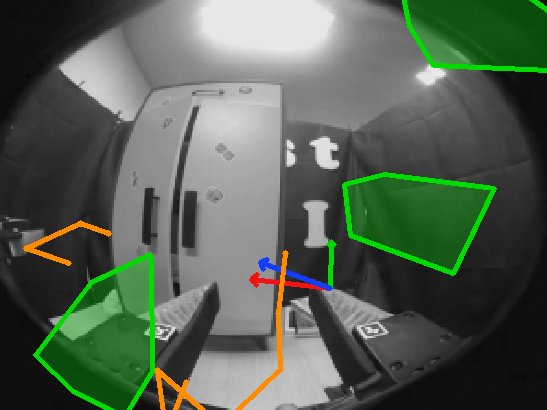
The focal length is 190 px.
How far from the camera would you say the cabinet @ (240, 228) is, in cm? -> 41.0 centimeters.
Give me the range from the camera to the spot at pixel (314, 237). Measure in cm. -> 102.3 centimeters.
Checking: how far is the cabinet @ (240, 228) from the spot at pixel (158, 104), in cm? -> 61.7 centimeters.
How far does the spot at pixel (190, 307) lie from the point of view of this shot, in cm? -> 9.5 centimeters.
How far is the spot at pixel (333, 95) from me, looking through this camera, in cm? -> 131.9 centimeters.
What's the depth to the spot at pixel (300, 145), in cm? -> 117.8 centimeters.
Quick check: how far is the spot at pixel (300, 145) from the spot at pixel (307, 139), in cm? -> 8.9 centimeters.
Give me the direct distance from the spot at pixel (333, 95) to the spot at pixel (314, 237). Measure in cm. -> 142.7 centimeters.
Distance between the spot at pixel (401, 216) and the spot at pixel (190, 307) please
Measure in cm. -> 90.2 centimeters.
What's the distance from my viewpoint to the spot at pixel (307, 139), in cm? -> 120.0 centimeters.
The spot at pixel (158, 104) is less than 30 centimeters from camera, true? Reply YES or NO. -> NO.
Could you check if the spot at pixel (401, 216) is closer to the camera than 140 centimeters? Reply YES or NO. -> YES.
